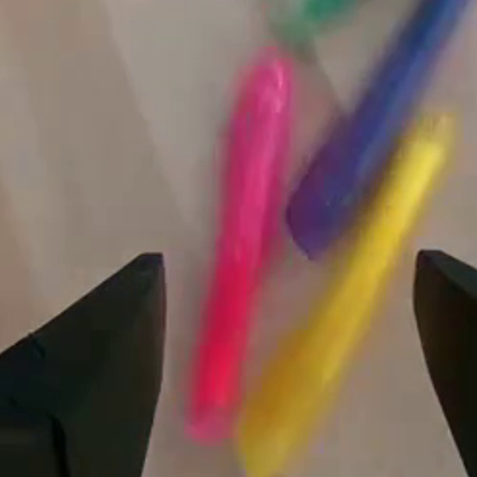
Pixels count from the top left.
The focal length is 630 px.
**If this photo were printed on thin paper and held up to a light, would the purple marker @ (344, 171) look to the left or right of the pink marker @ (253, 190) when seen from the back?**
Left.

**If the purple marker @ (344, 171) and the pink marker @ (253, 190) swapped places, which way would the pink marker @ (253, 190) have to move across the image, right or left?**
Right.

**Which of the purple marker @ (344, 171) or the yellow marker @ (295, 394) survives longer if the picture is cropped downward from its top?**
The yellow marker.

